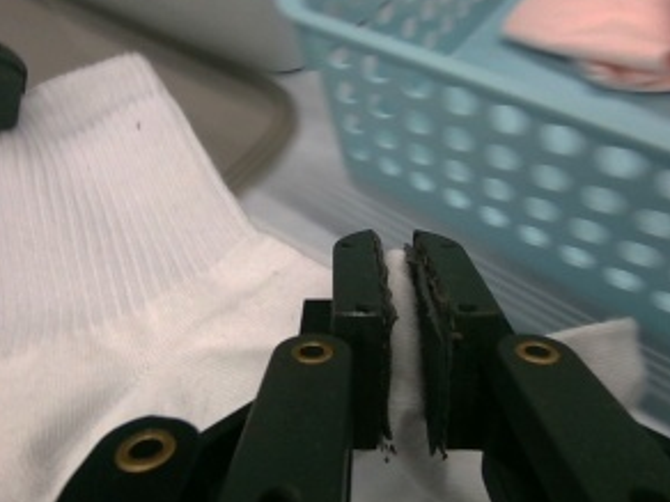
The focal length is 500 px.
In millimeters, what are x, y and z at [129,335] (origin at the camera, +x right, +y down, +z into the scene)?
(-43, 18, 105)

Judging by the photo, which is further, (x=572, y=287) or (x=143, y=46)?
(x=143, y=46)

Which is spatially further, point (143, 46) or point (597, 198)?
point (143, 46)

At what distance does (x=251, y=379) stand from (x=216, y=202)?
60mm

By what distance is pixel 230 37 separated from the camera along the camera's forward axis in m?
0.26

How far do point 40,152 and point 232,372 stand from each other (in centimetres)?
11.1

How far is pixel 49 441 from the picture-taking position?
90 mm

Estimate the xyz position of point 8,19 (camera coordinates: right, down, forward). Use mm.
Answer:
(-224, -159, 343)

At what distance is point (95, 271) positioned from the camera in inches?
4.83

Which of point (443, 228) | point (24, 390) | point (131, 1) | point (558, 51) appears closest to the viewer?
point (24, 390)

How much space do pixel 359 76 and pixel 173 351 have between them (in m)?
0.10

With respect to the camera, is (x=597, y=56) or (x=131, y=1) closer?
(x=597, y=56)

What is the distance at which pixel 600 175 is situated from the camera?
0.414 ft

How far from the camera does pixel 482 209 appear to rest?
0.17 meters

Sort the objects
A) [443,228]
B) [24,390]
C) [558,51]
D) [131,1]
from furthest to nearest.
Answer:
1. [131,1]
2. [558,51]
3. [443,228]
4. [24,390]

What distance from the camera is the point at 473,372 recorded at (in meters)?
0.07

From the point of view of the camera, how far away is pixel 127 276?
0.395ft

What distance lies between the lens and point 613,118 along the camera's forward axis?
0.11m

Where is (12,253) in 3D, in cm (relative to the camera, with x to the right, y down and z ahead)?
(-8.3, 0.1, 12.9)

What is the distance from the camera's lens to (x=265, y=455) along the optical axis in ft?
0.17

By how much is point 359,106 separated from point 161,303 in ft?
0.33

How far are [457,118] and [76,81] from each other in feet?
0.42

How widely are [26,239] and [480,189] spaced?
0.14 m
